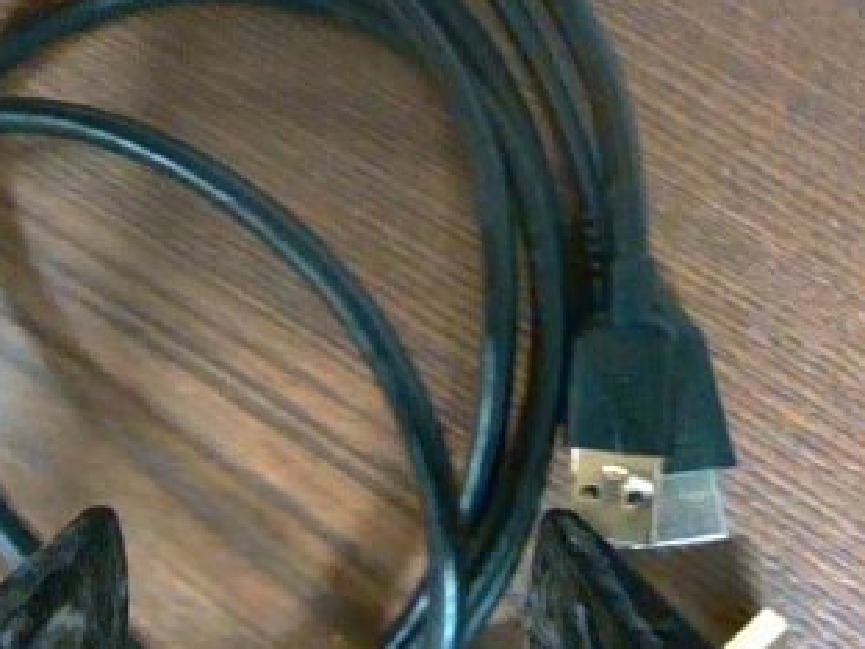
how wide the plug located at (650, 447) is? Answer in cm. Just about 2.2 centimetres.
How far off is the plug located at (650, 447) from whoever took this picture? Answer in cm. 13.2 centimetres.
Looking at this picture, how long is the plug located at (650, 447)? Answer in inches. Approximately 1.7 inches.
